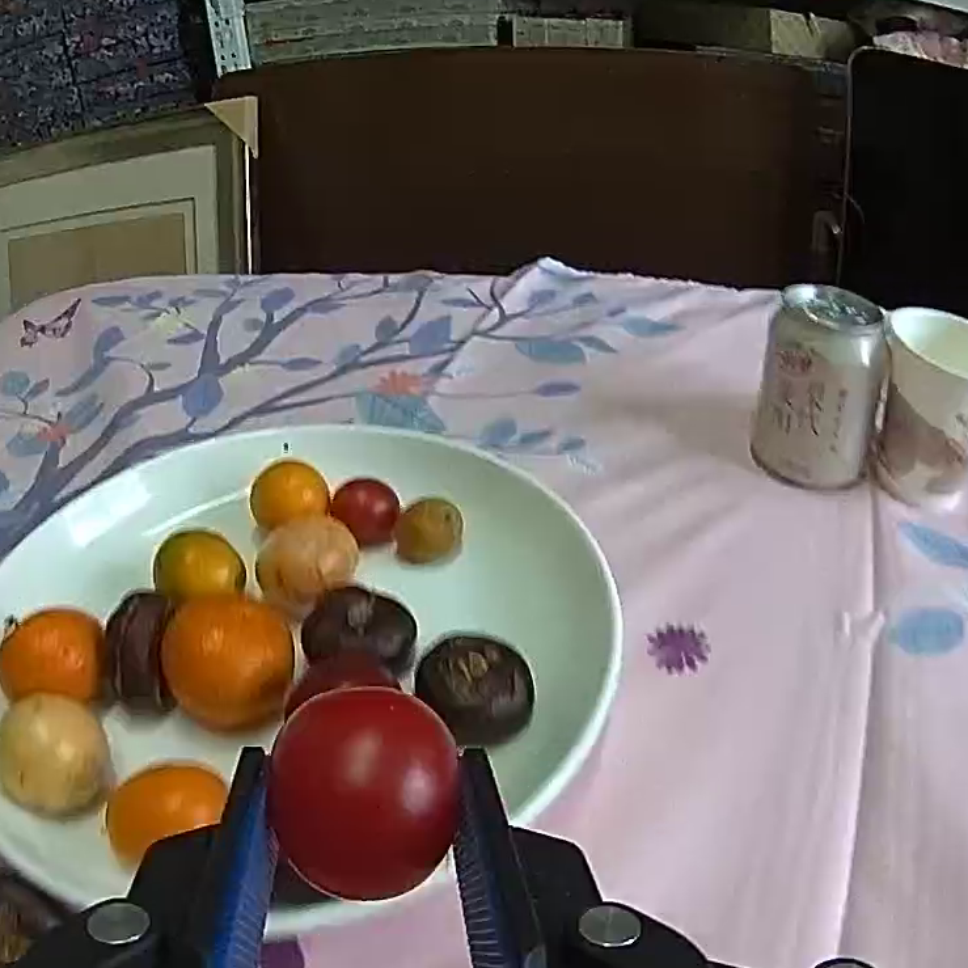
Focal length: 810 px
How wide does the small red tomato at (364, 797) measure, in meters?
0.028 m
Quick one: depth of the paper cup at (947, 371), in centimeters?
28.8 cm
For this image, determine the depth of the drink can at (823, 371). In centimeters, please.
32.8 cm
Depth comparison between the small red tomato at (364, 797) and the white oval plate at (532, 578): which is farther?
the white oval plate
